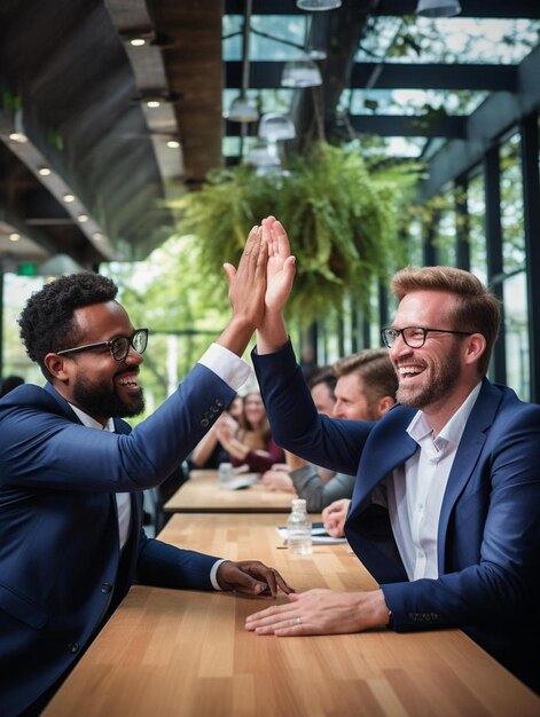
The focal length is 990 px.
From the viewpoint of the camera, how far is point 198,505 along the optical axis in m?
4.82

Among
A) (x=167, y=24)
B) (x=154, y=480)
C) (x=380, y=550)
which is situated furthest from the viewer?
(x=167, y=24)

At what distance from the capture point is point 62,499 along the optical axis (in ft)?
7.50

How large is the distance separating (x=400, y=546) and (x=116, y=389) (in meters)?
0.84

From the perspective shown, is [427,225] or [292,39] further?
[427,225]

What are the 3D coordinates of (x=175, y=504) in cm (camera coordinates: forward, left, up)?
(490, 47, -73)

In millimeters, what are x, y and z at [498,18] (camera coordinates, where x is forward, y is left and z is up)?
(5875, -1359, 2024)

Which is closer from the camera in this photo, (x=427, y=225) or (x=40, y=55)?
(x=40, y=55)

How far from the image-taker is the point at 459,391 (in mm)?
2467

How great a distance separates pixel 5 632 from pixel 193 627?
1.39ft

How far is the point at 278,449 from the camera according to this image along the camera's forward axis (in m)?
6.83

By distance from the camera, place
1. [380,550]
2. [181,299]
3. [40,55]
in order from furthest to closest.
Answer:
[181,299], [40,55], [380,550]

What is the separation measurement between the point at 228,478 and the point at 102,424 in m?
3.64

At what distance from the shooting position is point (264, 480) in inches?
230

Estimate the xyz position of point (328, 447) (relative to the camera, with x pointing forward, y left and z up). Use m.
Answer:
(2.69, -0.16, -0.24)

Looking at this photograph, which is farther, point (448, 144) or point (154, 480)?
point (448, 144)

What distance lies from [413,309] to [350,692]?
110 centimetres

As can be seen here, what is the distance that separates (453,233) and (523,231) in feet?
7.15

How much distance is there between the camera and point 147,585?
2.60 m

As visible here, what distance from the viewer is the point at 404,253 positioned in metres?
6.65

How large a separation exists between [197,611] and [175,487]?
188 inches

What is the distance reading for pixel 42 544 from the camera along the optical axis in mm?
2230

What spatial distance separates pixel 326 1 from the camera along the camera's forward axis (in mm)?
4887
